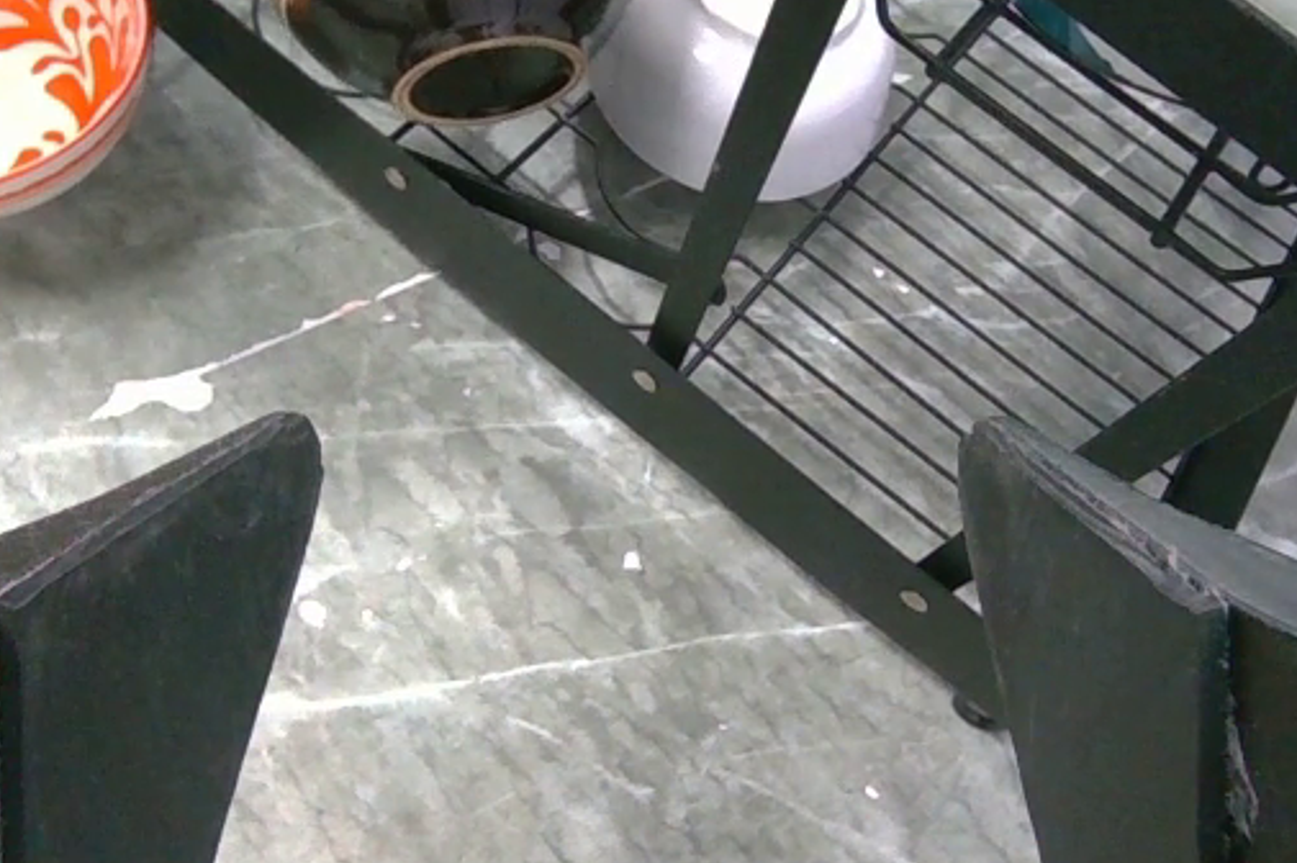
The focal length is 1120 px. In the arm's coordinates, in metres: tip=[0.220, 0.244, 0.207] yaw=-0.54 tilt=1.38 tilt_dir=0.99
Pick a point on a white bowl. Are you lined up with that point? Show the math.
White bowl: pixel (671, 62)
Where the gripper would land if lowered straight down: (525, 699)
Error right in the image ≈ 0.029 m
Error up in the image ≈ 0.185 m
Image right, in the arm's axes = (cos(yaw), sin(yaw)) = (cos(-0.54), sin(-0.54)) = (0.858, -0.514)
Image up, in the arm's axes = (-sin(yaw), cos(yaw)) = (0.514, 0.858)
Move = error right * image right + error up * image up = 0.029 * (0.858, -0.514) + 0.185 * (0.514, 0.858) = (0.120, 0.144) m
Target = tip + move = (0.220, 0.244) + (0.120, 0.144) = (0.340, 0.388) m
Distance to move = sqrt(0.120^2 + 0.144^2) = 0.187 m
Lined up (within 0.02 m)? 0.187 >= 0.02, so no
